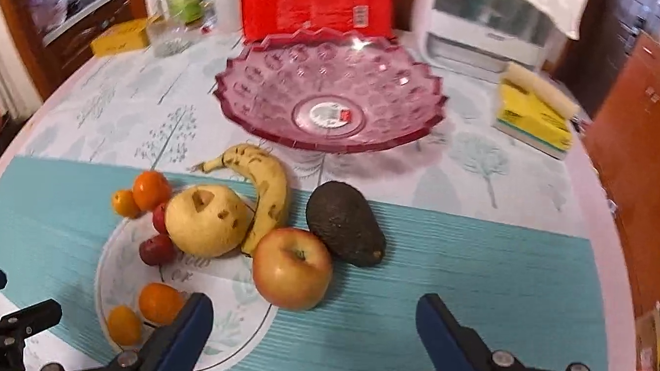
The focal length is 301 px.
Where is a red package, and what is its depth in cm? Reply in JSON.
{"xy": [313, 1], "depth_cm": 43.9}
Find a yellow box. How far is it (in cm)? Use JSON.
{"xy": [124, 36], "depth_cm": 51.4}
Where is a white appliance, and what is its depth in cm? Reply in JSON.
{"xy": [486, 9], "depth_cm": 35.6}
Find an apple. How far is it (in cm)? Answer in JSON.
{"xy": [293, 269], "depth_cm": 21.0}
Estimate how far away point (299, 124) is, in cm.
37.1
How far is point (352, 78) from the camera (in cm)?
41.1
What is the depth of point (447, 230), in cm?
29.3
